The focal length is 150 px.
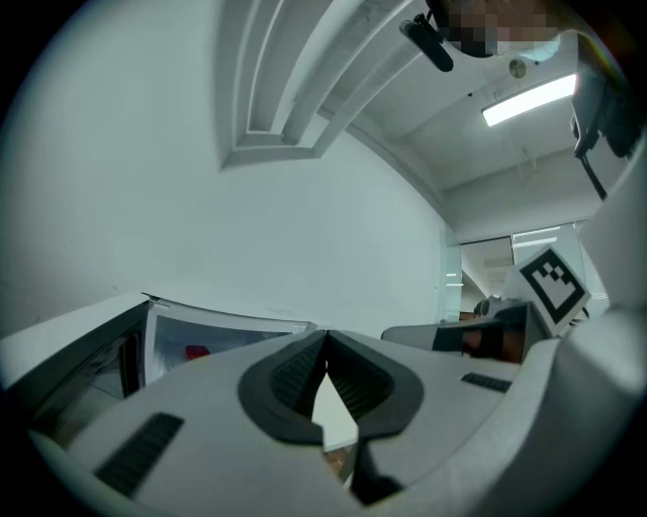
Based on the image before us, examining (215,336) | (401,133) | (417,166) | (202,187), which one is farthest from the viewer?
(417,166)

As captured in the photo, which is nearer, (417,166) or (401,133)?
(401,133)

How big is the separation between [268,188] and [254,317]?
79.2 cm

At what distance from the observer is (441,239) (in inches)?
74.97

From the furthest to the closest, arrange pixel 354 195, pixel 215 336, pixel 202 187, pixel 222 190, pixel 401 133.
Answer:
pixel 401 133, pixel 354 195, pixel 222 190, pixel 202 187, pixel 215 336

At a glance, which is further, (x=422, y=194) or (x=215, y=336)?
(x=422, y=194)

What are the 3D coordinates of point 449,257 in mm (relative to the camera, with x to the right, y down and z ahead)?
(1942, 4, 1961)

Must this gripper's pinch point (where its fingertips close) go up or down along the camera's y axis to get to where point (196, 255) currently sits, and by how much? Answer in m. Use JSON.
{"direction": "up", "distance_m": 0.062}

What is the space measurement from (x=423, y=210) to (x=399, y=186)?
19.99 inches

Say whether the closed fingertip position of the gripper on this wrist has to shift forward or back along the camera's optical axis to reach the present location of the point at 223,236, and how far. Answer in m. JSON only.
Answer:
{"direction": "forward", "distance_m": 0.574}

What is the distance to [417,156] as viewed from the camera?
84.92 inches

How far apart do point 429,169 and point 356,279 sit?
2.833 metres

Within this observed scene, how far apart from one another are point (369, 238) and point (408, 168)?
1822 millimetres

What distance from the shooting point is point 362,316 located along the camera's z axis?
104.0 centimetres

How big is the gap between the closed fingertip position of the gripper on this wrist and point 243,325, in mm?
231

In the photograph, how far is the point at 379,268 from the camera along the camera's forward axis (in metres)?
1.180

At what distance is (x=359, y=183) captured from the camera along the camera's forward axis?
47.10 inches

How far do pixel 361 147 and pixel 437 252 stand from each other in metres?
1.616

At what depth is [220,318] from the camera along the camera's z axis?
0.755 feet

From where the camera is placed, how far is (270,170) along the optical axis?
845 millimetres

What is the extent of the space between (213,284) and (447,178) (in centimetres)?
378.0

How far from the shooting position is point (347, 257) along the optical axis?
1.035 metres

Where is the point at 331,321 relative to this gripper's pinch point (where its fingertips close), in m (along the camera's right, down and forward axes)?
(0.041, 0.350, 0.807)

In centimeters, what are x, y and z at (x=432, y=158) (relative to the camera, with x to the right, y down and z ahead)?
(191.9, -176.4, 206.5)

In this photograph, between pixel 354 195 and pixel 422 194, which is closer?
pixel 354 195

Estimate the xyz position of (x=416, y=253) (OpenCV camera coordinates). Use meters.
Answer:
(0.989, -0.040, 1.481)

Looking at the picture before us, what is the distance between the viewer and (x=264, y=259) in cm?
77.5
